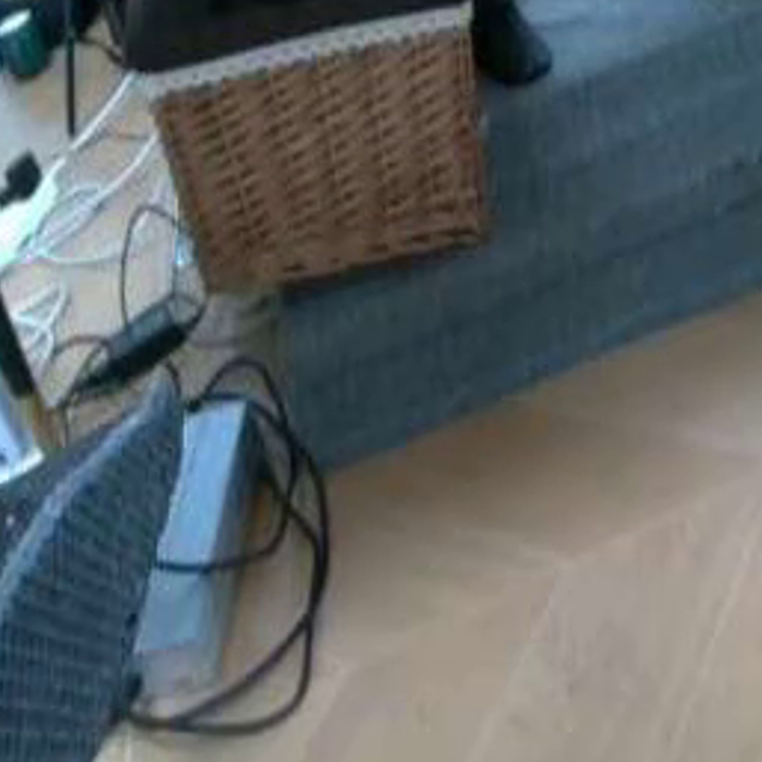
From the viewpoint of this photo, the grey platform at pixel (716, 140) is 38 inches away.
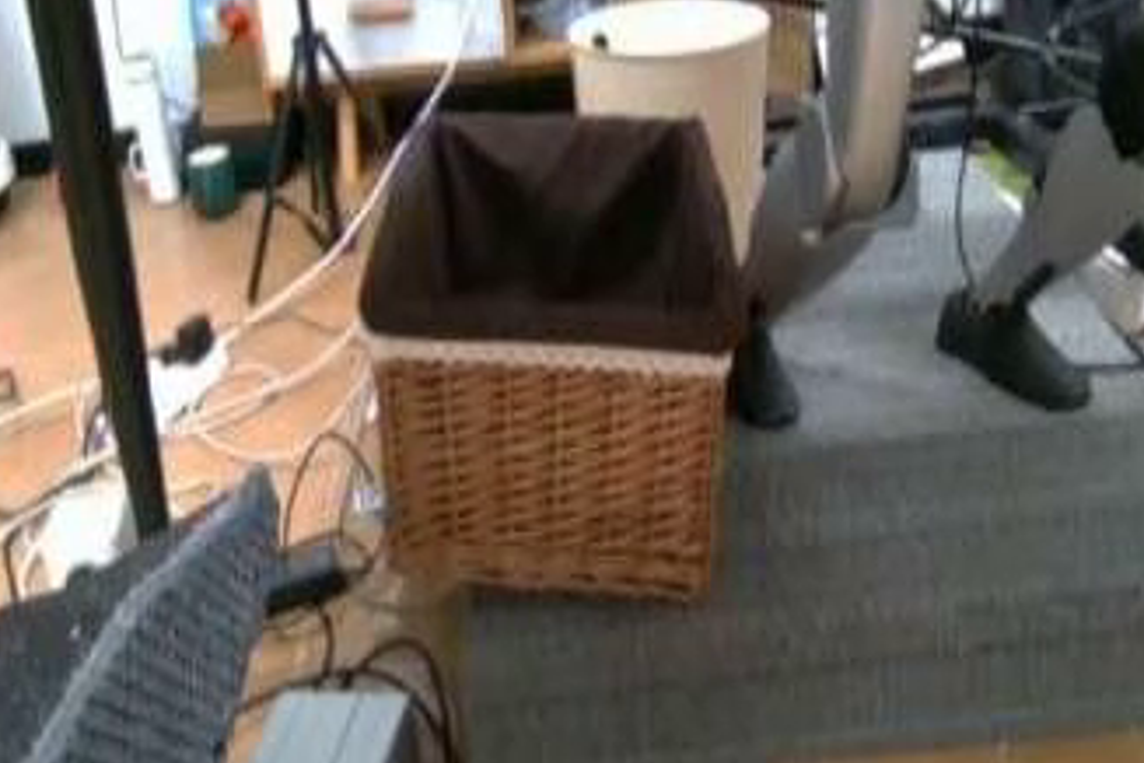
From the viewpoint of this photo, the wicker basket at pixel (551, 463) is 38 inches away.
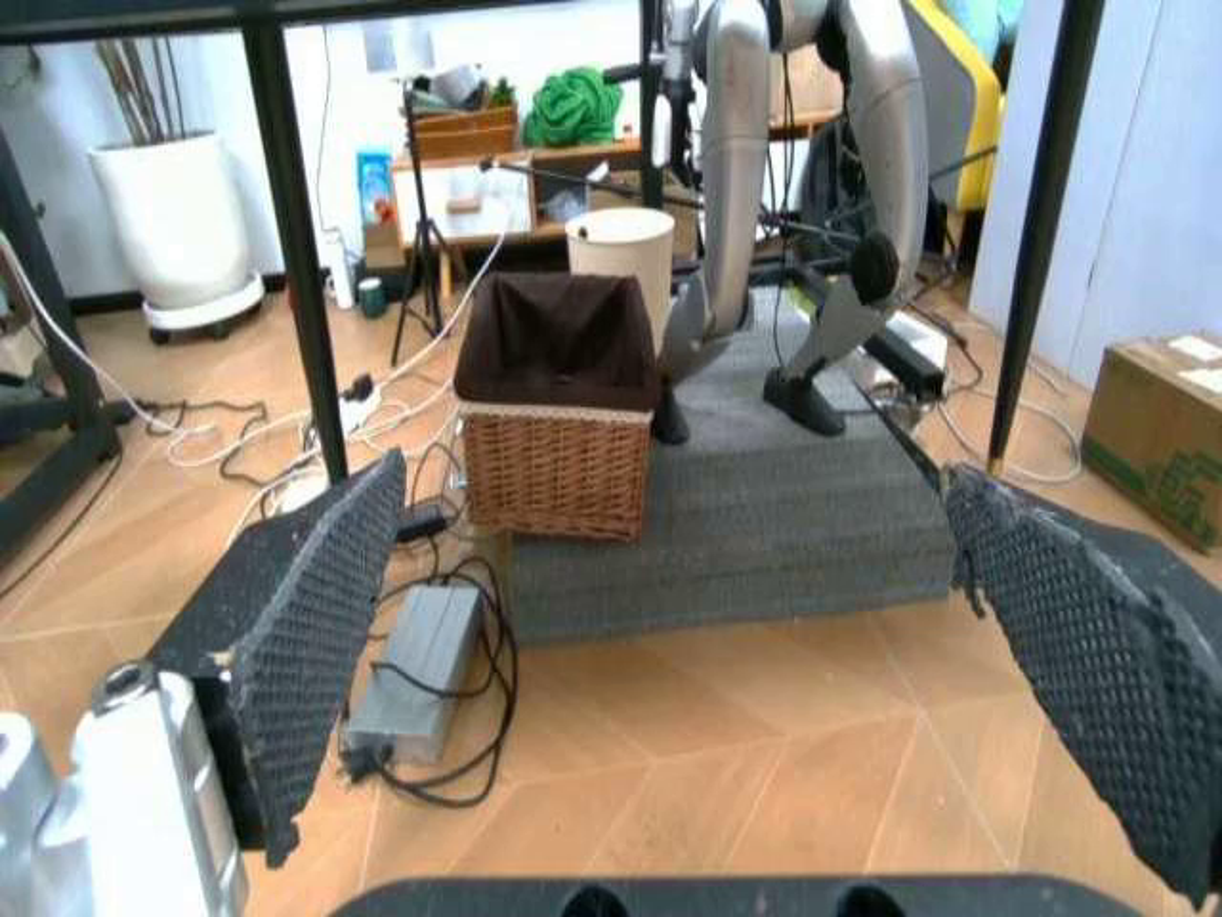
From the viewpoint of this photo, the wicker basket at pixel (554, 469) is 39 inches away.
